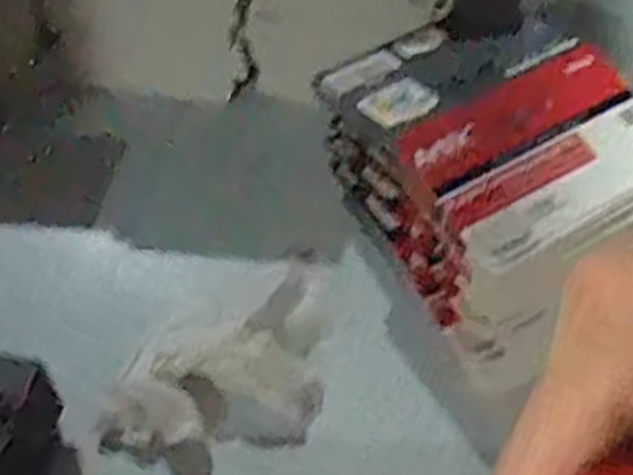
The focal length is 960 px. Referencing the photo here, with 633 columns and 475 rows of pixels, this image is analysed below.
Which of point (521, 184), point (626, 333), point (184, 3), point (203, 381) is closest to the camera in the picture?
point (626, 333)

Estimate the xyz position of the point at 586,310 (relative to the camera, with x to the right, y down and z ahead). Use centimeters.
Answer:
(5.4, 1.4, 19.1)

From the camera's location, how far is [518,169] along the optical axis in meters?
0.368

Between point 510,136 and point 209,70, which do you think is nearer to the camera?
point 510,136

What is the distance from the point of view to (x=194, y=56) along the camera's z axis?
0.506m

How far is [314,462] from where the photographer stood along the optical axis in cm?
39.2

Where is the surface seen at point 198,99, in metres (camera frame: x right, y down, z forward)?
(-0.064, -0.075, 0.520)

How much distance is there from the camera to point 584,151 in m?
0.373

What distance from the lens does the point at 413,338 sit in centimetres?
41.6

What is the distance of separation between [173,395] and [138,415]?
0.054 ft

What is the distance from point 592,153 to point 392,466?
14.8cm

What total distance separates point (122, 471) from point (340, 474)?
87 millimetres

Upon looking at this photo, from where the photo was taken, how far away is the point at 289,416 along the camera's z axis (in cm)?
39.7

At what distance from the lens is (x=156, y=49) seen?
0.507 m

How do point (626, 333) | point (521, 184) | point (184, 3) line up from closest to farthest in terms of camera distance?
point (626, 333), point (521, 184), point (184, 3)

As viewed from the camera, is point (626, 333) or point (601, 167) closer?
point (626, 333)

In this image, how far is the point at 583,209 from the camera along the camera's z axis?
359mm

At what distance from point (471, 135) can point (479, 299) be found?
0.065m

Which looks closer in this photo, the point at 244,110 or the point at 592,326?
the point at 592,326

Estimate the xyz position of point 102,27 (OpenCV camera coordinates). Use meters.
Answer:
(-0.112, -0.111, 0.505)

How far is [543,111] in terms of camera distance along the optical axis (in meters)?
0.382

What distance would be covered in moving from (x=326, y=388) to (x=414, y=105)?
0.408 feet

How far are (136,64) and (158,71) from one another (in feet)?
0.040
